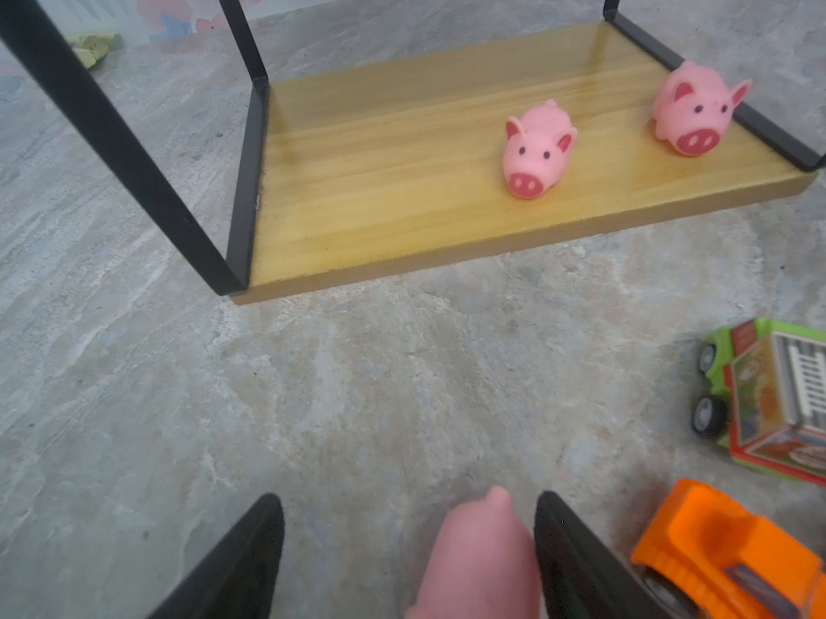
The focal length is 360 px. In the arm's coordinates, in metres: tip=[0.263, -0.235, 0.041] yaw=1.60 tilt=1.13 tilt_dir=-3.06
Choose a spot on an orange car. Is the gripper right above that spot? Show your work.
Orange car: at (728, 555)
Where the gripper would land: (415, 532)
Offset right in the picture ≈ 0.075 m
Offset up in the picture ≈ -0.010 m
Picture right, in the arm's axes = (cos(yaw), sin(yaw)) = (cos(1.60), sin(1.60)) = (-0.029, 1.000)
Picture up, in the arm's axes = (-sin(yaw), cos(yaw)) = (-1.000, -0.029)
Move = offset right × picture right + offset up × picture up = 0.075 × (-0.029, 1.000) + (-0.010) × (-1.000, -0.029) = (0.008, 0.075) m
Target = tip + move = (0.263, -0.235) + (0.008, 0.075) = (0.271, -0.160) m
Distance to move = √(0.008² + 0.075²) = 0.075 m
Lined up (within 0.02 m)? 0.075 ≥ 0.02, so no
